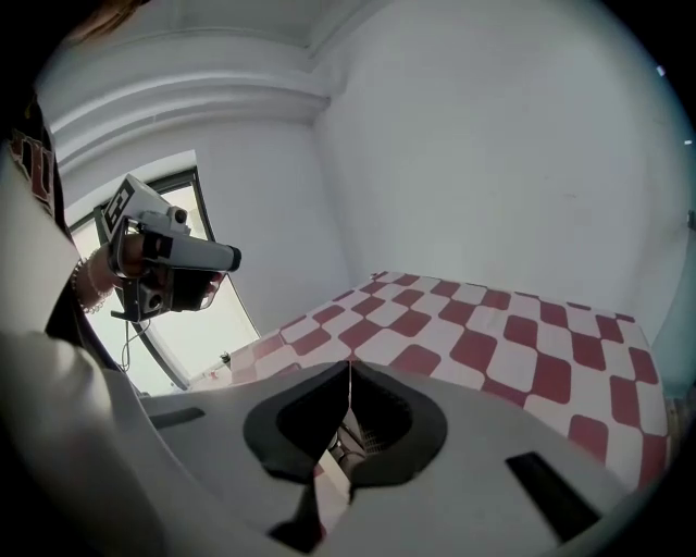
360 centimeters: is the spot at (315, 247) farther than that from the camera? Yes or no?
no

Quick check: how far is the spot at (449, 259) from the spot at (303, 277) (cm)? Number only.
114.9

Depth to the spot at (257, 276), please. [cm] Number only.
115.5

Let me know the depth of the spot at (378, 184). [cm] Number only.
107.6

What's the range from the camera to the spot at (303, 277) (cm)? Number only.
142.6

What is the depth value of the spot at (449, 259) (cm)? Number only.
94.2

